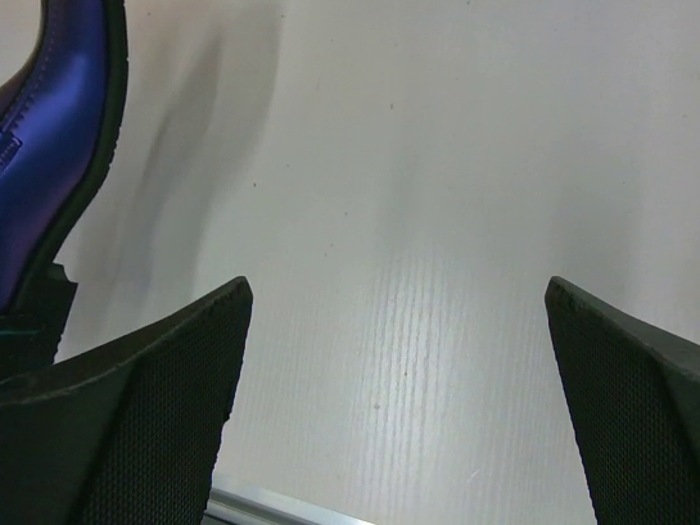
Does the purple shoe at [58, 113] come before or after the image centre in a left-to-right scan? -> before
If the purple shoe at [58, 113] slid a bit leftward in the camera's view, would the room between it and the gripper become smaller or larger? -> larger
